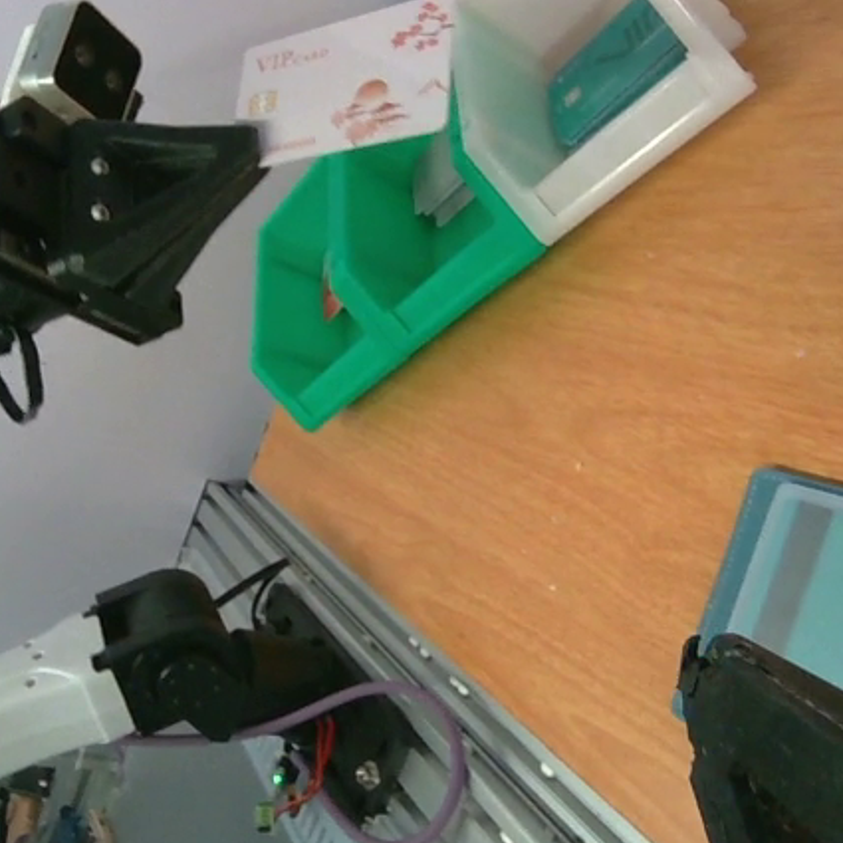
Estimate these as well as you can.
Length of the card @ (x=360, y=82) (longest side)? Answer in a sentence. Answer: I'd say 8.1 cm.
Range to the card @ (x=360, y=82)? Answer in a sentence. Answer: I'd estimate 26.9 cm.
